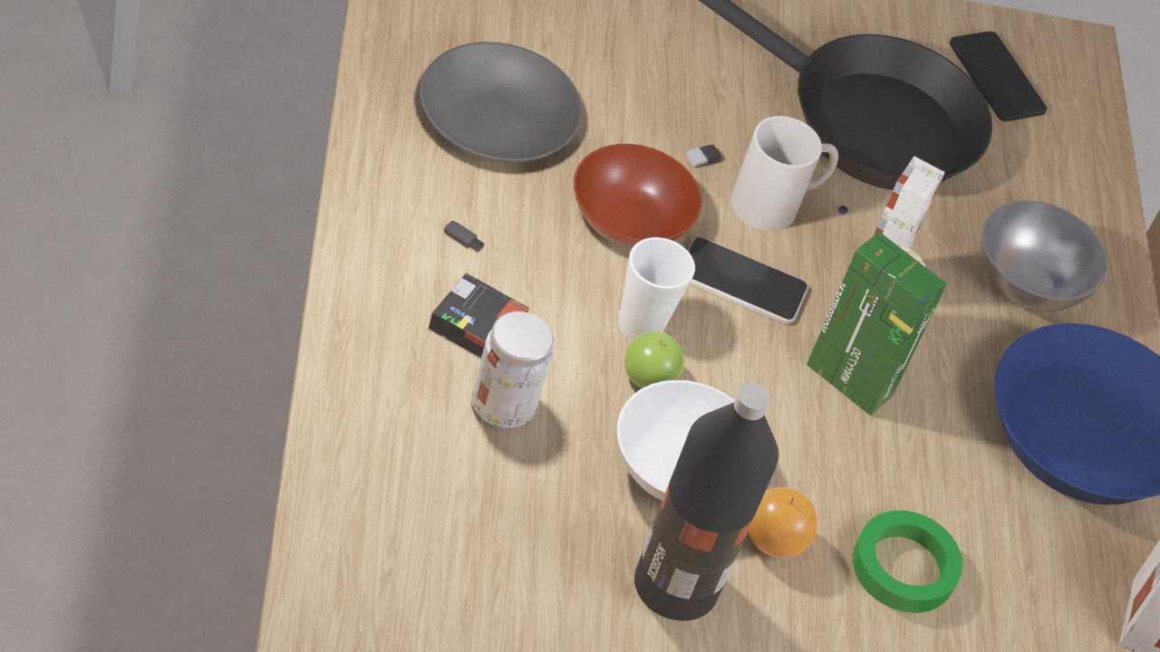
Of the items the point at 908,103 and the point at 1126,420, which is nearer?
the point at 1126,420

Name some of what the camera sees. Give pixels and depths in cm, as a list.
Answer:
- plug (703,155): 284.3 cm
- jar (513,369): 246.9 cm

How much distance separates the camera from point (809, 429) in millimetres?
2627

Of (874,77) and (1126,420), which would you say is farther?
(874,77)

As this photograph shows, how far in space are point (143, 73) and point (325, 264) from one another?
1.47m

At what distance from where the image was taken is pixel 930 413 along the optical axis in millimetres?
2676

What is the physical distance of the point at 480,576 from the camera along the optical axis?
2424 mm

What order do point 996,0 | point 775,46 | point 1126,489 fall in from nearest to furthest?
1. point 1126,489
2. point 775,46
3. point 996,0

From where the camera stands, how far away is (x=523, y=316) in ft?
8.18

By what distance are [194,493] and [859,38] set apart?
46.78 inches

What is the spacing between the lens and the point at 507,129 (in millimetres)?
2816

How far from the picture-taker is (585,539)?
8.129 ft

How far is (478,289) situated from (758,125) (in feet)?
1.26

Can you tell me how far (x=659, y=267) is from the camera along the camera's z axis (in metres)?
2.64

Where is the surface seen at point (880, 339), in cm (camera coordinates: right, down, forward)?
(31.6, 1.4, 258.2)

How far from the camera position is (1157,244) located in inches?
134.53

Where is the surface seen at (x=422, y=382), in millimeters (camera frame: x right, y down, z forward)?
(-164, 59, 2563)

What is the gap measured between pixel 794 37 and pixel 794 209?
1.051 ft
